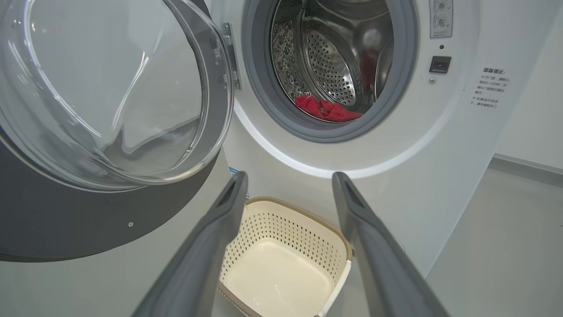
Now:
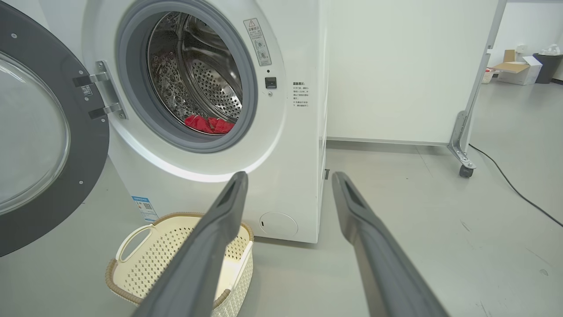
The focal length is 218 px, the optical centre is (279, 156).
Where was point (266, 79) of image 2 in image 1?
[434, 58]
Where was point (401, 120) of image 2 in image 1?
out of view
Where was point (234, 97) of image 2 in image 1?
[347, 79]
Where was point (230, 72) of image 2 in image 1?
[352, 48]
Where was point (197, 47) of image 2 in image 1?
[319, 16]
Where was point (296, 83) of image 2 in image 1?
[489, 70]
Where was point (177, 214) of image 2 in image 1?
[271, 199]
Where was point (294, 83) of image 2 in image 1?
[485, 70]
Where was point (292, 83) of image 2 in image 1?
[483, 69]
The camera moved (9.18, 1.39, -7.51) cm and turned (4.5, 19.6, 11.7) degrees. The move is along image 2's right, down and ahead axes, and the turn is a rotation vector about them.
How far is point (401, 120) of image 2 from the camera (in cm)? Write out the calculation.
In image 1: out of view, so can't triangulate
Depth ~ 92.3 cm
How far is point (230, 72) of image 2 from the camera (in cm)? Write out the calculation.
In image 1: (352, 48)
Lens distortion: small
Corrected for the turn = (352, 48) rotated by (-4.5, -19.6, -11.7) degrees = (254, 68)
Disparity in x = 254 - 230 = 24 px
Pixels from centre = 254 - 279 = -25 px
Depth = (focal length * move right - pixels from centre * move ahead) / disparity = (218 * 9.18 - (-25) * (-7.51)) / 24 = (2001.24 - 187.75) / 24 = 1813.49 / 24 = 75.6 cm
